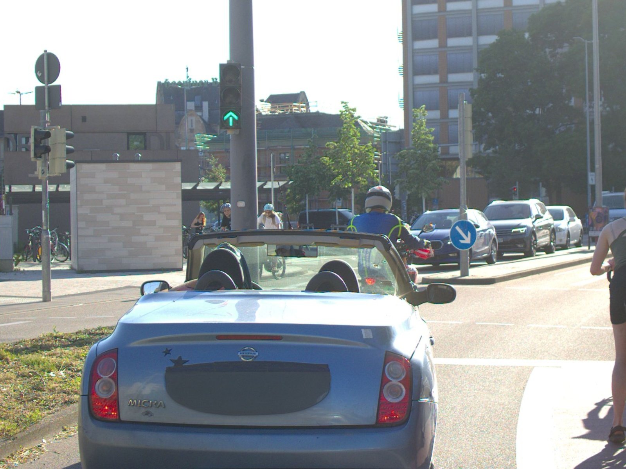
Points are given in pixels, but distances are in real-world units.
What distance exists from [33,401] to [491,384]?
412 cm

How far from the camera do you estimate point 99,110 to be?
235 feet

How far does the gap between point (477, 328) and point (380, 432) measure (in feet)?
38.0

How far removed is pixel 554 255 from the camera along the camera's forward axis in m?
35.9

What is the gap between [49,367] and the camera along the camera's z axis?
11516mm

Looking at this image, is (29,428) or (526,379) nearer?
(29,428)

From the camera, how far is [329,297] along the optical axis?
6887mm

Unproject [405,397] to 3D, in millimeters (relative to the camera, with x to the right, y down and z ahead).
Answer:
(414, 727, 6035)

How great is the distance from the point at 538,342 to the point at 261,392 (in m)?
10.00

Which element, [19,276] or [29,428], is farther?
[19,276]

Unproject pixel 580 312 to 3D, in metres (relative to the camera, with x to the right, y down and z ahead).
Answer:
(3.91, 1.13, 19.66)

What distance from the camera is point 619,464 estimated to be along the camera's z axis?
832 centimetres

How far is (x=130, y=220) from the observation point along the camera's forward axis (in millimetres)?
34515

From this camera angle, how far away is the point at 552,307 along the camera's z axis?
20.4 metres

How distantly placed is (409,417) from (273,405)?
594mm

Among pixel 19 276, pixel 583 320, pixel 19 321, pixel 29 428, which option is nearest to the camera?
pixel 29 428

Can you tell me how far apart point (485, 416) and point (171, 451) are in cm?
480

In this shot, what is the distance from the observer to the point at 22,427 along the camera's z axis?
8756 millimetres

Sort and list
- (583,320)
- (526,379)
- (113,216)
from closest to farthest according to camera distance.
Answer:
(526,379)
(583,320)
(113,216)

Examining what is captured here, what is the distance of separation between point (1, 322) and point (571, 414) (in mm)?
11461

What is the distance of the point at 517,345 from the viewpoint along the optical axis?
49.6ft

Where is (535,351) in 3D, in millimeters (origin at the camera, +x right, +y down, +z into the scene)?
(2434, 1267, 14714)

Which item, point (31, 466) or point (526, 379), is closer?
point (31, 466)
